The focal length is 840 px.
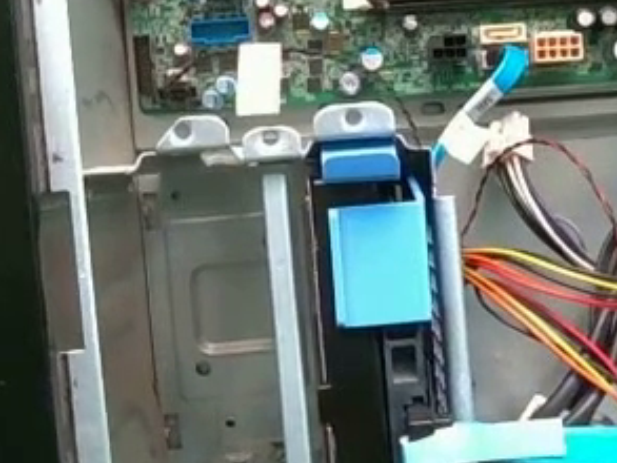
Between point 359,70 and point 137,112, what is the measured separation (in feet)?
0.279

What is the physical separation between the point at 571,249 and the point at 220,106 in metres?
0.140

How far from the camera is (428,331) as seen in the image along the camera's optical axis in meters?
0.186

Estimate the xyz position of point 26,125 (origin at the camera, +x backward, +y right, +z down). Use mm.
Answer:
(-164, -54, -20)

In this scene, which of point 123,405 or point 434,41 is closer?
point 123,405

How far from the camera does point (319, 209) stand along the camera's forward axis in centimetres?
18.3

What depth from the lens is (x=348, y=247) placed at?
179mm

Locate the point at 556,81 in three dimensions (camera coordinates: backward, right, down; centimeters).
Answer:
(-31.7, 9.8, -5.9)

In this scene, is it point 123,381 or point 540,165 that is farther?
point 540,165

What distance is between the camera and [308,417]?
188 mm

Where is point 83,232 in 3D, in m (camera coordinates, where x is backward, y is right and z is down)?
(-0.172, -0.045, 0.000)

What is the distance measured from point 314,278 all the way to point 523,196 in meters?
0.144

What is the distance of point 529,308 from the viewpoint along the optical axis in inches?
10.56

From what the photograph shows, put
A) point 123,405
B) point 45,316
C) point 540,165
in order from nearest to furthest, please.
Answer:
1. point 45,316
2. point 123,405
3. point 540,165

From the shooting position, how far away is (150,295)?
0.338m

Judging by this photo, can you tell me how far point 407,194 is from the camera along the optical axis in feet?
0.612

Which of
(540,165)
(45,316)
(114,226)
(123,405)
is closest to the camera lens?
(45,316)

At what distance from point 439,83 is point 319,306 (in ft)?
0.506

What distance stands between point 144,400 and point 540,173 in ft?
0.567

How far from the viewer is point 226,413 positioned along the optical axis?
0.340 meters

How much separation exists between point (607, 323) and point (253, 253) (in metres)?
0.139

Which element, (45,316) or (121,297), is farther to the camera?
(121,297)

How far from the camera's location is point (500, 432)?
175 mm
